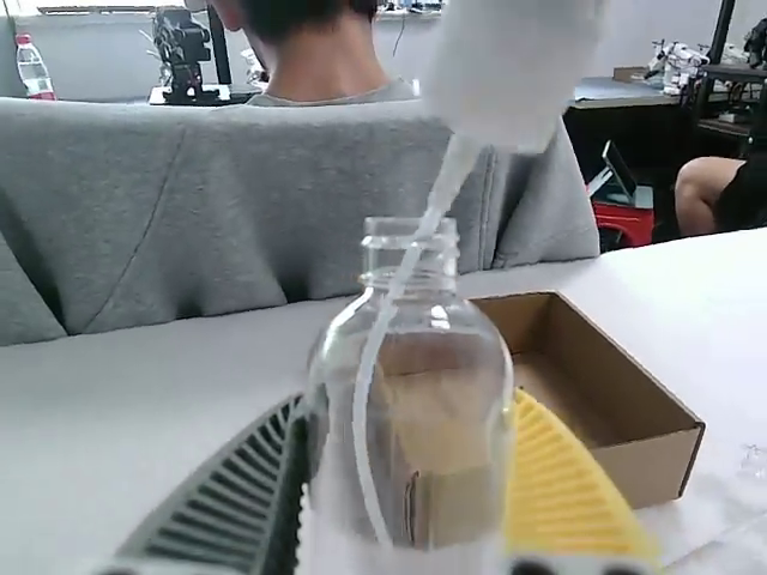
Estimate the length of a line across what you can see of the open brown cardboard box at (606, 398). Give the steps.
True size: about 16.1 cm
Edges: (510, 296), (687, 484)
Apparent size = sqrt((687 - 510)^2 + (484 - 296)^2) = 258 px
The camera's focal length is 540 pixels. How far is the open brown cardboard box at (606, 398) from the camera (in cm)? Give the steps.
Distance = focal length * true size / apparent size = 540 * 16.1 / 258 = 33.7 cm
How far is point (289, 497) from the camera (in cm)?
9.5
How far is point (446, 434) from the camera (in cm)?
10.1
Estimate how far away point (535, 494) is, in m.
0.093
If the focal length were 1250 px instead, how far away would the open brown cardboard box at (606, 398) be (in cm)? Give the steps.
Distance = focal length * true size / apparent size = 1250 * 16.1 / 258 = 78.0 cm
